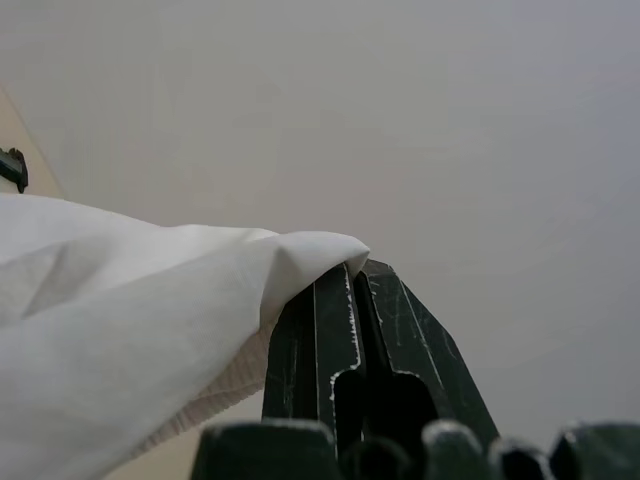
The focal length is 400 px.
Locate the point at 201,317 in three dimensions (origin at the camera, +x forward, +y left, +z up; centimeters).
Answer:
(6.8, 2.0, -1.4)

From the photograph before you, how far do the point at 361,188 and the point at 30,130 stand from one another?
1.548 feet

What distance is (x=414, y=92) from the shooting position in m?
0.54

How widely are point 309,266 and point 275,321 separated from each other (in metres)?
0.01

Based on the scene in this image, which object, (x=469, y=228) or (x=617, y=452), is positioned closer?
(x=617, y=452)

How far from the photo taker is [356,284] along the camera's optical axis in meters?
0.07

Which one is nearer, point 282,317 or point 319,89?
point 282,317

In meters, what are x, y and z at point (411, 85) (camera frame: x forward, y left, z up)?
(0.538, -0.126, 0.209)

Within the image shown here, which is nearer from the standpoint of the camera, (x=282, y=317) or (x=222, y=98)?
(x=282, y=317)

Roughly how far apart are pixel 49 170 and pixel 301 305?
627 millimetres

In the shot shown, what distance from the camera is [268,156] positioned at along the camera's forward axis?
1.829 feet

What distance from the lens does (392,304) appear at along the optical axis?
0.227 feet

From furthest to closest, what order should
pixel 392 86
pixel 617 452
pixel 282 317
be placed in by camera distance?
1. pixel 392 86
2. pixel 282 317
3. pixel 617 452

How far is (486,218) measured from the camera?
1.863 feet

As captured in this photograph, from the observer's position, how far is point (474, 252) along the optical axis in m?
0.58

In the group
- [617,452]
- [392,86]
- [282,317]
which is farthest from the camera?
[392,86]

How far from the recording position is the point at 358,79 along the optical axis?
0.54 meters

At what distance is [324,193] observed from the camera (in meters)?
0.57

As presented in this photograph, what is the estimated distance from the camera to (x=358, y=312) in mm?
71

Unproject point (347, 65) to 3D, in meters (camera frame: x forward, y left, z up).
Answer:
(0.534, -0.039, 0.234)

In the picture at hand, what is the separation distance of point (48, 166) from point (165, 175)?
16.6 centimetres

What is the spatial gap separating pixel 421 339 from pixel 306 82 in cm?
52.7

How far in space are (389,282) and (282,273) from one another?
0.065 feet
